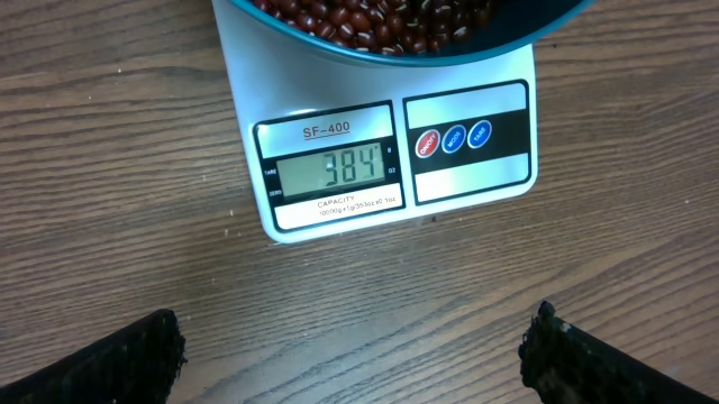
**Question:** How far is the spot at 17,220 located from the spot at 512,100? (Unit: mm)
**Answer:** 257 mm

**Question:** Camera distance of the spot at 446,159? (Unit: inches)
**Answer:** 7.5 in

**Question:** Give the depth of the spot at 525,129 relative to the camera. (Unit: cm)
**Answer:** 19.5 cm

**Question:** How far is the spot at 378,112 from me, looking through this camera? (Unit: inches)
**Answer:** 7.1 in

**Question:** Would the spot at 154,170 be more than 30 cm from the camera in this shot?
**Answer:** no

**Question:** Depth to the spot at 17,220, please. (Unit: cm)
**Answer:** 17.8 cm

